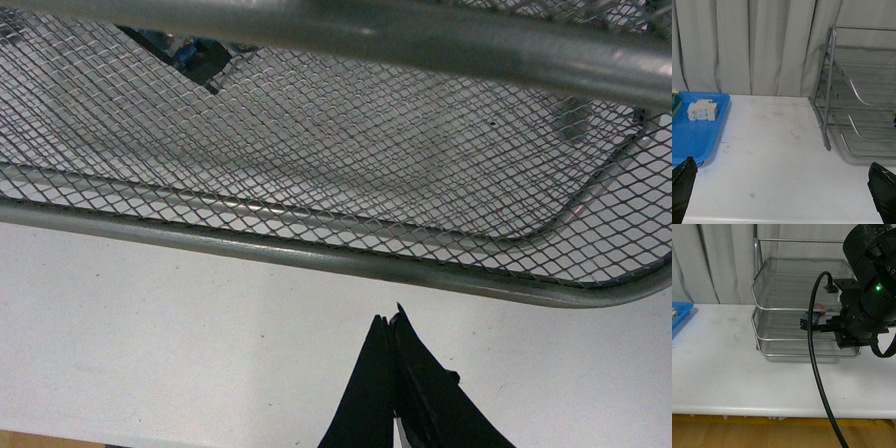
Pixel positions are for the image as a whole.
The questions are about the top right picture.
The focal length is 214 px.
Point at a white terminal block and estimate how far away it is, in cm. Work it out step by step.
Location: (702, 111)
Opposite edges: (687, 110), (717, 110)
Apparent size = 717 - 687 = 30 px
Real size ≈ 8.1 cm
Distance from the camera = focal length × real size / apparent size = 214 × 8.1 / 30 = 57.8 cm
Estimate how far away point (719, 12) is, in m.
0.588
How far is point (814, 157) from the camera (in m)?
0.489
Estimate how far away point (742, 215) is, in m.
0.360
